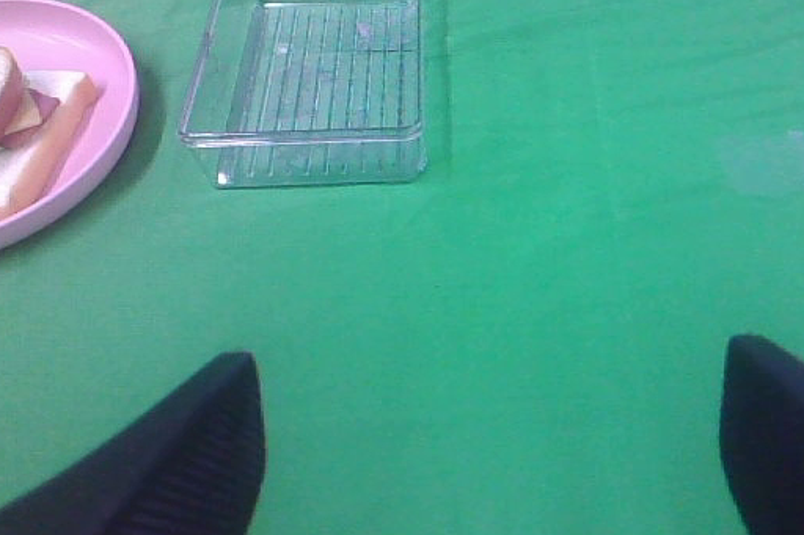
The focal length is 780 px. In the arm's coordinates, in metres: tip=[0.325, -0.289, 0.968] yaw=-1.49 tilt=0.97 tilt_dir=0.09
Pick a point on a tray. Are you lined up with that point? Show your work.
Tray: at (313, 58)
Going straight down, the gripper lands: below the picture
Gap right in the picture ≈ -0.108 m
Gap up in the picture ≈ 0.336 m
Picture right, in the arm's axes = (cos(yaw), sin(yaw)) = (cos(-1.49), sin(-1.49)) = (0.081, -0.997)
Picture up, in the arm's axes = (-sin(yaw), cos(yaw)) = (0.997, 0.081)
Move = gap right × picture right + gap up × picture up = -0.108 × (0.081, -0.997) + 0.336 × (0.997, 0.081) = (0.326, 0.135) m
New position = tip + move = (0.325, -0.289) + (0.326, 0.135) = (0.651, -0.154) m
Distance to move = √(0.326² + 0.135²) = 0.353 m
Lined up (within 0.02 m)? 0.353 ≥ 0.02, so no
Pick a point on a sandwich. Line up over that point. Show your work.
Sandwich: at (19, 135)
Going straight down, the gripper lands: below the picture
Gap right in the picture ≈ -0.255 m
Gap up in the picture ≈ 0.238 m
Picture right, in the arm's axes = (cos(yaw), sin(yaw)) = (cos(-1.49), sin(-1.49)) = (0.081, -0.997)
Picture up, in the arm's axes = (-sin(yaw), cos(yaw)) = (0.997, 0.081)
Move = gap right × picture right + gap up × picture up = -0.255 × (0.081, -0.997) + 0.238 × (0.997, 0.081) = (0.217, 0.274) m
New position = tip + move = (0.325, -0.289) + (0.217, 0.274) = (0.542, -0.015) m
Distance to move = √(0.217² + 0.274²) = 0.350 m
Lined up to begin with (within 0.02 m)? 0.350 ≥ 0.02, so no
